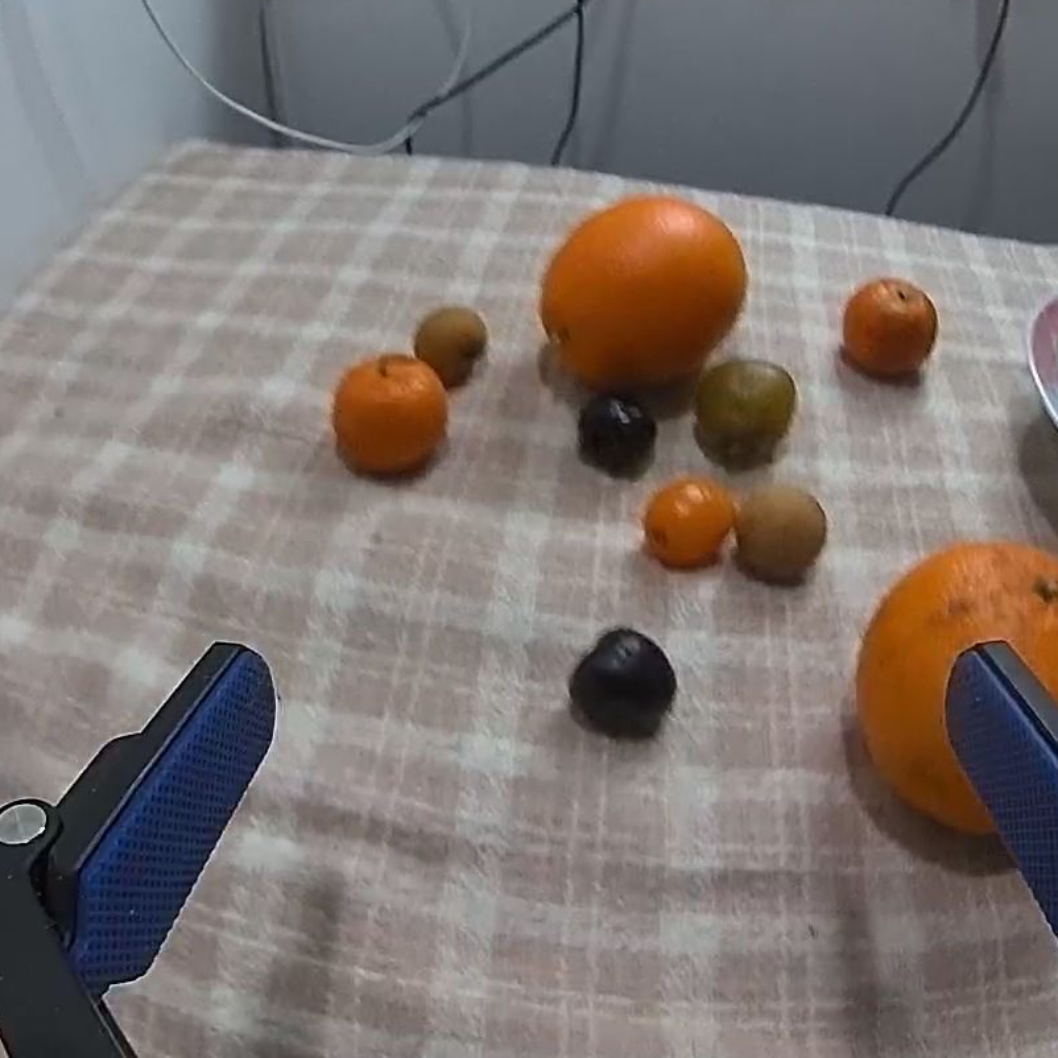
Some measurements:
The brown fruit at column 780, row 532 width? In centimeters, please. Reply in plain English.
That'd be about 2.6 centimetres.

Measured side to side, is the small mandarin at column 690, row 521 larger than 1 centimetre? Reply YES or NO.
YES

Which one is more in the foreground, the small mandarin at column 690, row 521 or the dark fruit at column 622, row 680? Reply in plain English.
The dark fruit, I think.

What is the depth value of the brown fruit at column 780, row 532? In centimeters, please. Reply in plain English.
About 21.8 centimetres from the camera.

